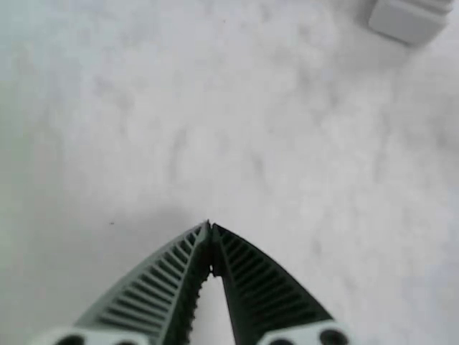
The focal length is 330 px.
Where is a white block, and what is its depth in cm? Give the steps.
Location: (408, 16)
Endpoints: (368, 23), (445, 23)
Size in the image = 445 - 368 = 77 px
Actual size ~ 2.9 cm
Depth = focal length * actual size / size in the image = 330 * 2.9 / 77 = 12.4 cm
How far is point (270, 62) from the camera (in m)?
0.131
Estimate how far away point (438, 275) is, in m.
0.125
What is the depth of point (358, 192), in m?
0.127
